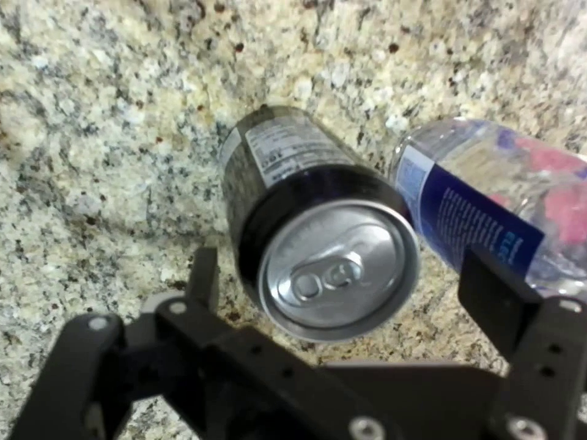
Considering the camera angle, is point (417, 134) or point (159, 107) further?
point (417, 134)

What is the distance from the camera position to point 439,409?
0.086m

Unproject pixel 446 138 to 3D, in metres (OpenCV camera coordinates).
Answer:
(0.076, -0.041, 0.231)

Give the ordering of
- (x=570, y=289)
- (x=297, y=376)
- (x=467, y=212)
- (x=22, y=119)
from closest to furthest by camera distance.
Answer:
(x=297, y=376), (x=570, y=289), (x=467, y=212), (x=22, y=119)

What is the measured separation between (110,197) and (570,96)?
26.6cm

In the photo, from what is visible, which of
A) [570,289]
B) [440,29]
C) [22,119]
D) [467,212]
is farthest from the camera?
[440,29]

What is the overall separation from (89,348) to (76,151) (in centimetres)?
16.0

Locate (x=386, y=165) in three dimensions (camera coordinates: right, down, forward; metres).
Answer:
(0.053, -0.032, 0.265)

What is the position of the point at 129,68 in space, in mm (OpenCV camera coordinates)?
(-81, -75, 214)

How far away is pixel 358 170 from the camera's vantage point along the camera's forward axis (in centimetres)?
14.8

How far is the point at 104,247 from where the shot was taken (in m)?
0.249

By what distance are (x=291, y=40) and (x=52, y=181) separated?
0.472ft

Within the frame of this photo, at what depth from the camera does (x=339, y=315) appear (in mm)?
152

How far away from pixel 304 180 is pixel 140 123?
12.2 centimetres

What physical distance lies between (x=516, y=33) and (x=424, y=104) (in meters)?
0.058

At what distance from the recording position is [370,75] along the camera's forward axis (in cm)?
24.0

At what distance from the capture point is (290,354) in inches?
3.55

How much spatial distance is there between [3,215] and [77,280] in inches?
2.12

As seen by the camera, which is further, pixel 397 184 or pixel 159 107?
pixel 397 184

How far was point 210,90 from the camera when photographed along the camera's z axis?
8.90 inches

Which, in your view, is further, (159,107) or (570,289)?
(159,107)

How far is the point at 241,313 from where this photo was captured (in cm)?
28.9

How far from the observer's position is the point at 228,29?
0.216 metres
